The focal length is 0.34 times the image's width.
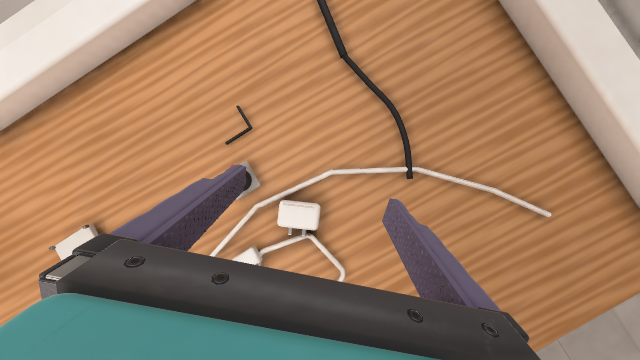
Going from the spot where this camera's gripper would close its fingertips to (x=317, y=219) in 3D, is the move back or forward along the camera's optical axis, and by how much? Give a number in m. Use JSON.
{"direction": "forward", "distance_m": 0.222}

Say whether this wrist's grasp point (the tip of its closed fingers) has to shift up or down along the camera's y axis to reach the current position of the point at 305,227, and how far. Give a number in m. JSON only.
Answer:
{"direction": "down", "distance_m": 0.075}

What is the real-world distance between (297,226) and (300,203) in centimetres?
4.3

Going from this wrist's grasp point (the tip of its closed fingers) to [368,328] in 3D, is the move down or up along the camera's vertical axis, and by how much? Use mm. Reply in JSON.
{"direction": "down", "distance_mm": 27}

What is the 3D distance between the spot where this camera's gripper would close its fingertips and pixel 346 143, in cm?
26.8

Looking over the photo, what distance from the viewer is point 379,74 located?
0.454 metres

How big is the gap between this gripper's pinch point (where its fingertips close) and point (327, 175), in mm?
242

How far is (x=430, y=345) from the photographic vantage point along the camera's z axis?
2.41 inches

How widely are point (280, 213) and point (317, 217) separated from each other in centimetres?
6.9

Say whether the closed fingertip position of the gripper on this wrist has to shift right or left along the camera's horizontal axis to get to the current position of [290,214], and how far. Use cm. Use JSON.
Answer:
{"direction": "left", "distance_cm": 5.1}

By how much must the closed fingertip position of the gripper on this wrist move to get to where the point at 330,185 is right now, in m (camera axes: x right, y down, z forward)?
(0.024, -0.002, 0.248)

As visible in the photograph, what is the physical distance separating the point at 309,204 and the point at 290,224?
0.167ft

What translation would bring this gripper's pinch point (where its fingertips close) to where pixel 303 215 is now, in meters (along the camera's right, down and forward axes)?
(-0.027, 0.052, 0.221)

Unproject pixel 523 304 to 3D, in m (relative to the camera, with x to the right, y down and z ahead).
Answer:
(0.381, 0.233, 0.435)

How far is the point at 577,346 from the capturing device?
1123 millimetres

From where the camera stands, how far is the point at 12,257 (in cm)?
48.8

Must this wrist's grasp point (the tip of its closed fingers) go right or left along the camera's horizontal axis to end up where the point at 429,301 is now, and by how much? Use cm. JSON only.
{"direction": "right", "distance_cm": 4.0}

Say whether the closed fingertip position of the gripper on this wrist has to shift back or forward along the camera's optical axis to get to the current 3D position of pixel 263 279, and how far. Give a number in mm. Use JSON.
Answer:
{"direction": "back", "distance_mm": 138}

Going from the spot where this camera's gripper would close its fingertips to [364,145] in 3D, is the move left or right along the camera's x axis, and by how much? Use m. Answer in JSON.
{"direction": "right", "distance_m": 0.090}

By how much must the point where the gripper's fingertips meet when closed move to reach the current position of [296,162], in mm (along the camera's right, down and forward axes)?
(-43, -48, 252)
